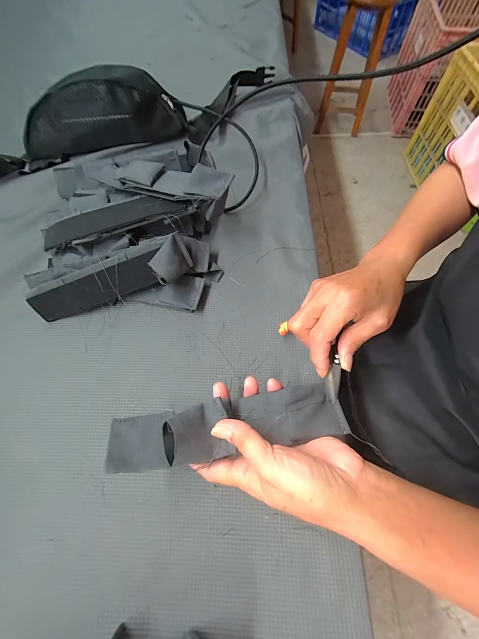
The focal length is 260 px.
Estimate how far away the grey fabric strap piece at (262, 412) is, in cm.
20.9
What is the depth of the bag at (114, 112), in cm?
44.8
